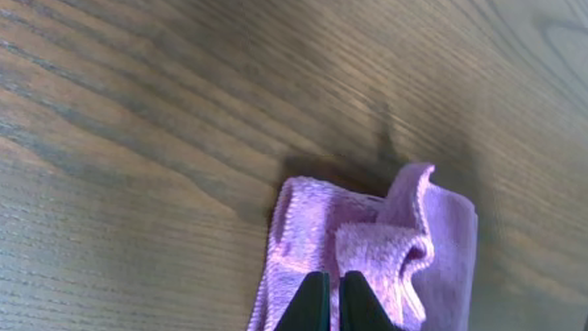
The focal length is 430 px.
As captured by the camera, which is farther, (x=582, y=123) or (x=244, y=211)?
(x=582, y=123)

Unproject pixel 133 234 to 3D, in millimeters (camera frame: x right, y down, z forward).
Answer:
(-73, 31, 206)

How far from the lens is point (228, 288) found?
230 millimetres

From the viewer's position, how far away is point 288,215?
23.4 cm

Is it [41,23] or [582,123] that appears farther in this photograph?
[582,123]

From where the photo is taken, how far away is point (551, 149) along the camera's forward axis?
0.39 metres

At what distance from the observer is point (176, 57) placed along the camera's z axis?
8.35 inches

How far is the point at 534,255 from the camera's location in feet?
1.24

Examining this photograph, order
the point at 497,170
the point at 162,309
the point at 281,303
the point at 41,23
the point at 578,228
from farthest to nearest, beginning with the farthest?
1. the point at 578,228
2. the point at 497,170
3. the point at 281,303
4. the point at 162,309
5. the point at 41,23

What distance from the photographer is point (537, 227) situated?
37.8 centimetres

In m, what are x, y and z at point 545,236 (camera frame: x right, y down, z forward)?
(0.235, 0.067, 0.386)

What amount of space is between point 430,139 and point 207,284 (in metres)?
0.18

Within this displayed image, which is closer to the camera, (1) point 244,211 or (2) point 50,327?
(2) point 50,327

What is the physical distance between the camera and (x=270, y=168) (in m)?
0.24

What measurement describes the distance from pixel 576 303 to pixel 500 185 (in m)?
0.18

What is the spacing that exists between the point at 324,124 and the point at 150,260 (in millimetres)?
120

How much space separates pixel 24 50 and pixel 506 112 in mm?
340

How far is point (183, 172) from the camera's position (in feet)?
0.71

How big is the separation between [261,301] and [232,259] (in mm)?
29

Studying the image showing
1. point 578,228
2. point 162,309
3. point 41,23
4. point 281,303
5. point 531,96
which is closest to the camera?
point 41,23

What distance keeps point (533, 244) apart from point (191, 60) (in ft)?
1.10

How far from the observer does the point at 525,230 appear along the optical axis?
0.37m

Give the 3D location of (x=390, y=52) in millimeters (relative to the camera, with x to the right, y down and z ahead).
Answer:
(66, -77, 283)
